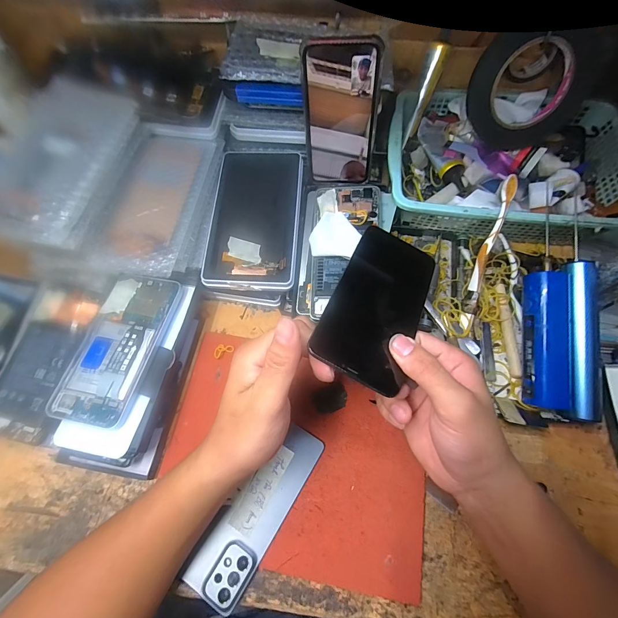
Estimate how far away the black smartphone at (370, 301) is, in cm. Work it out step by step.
Opposite edges: (414, 246), (348, 376)
Physical span across the view: about 12.0 cm
Span in pixels = sqrt((414 - 348)^2 + (376 - 246)^2) = 146 px
Focal length: about 330 px
Distance from the camera = focal length * physical span / span in pixels = 330 * 12.0 / 146 = 27.1 cm
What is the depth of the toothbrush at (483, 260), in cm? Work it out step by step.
Opposite edges: (513, 174), (462, 327)
Physical span across the view: about 17.0 cm
Span in pixels = sqrt((513 - 462)^2 + (327 - 174)^2) = 161 px
Distance from the camera = focal length * physical span / span in pixels = 330 * 17.0 / 161 = 34.8 cm
